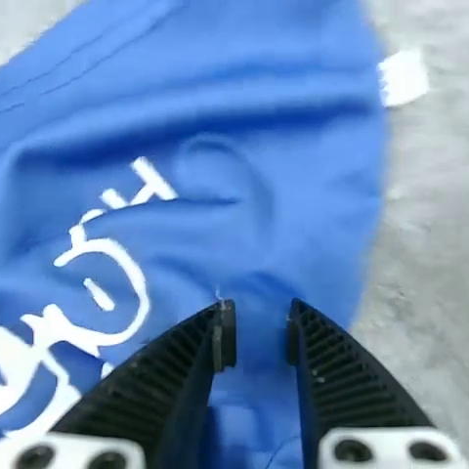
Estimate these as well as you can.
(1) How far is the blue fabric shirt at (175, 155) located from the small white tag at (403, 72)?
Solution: A straight line from the blue fabric shirt at (175, 155) to the small white tag at (403, 72) would be 7.5 cm long.
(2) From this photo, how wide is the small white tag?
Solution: From the image, the width of the small white tag is estimated at 1.5 cm.
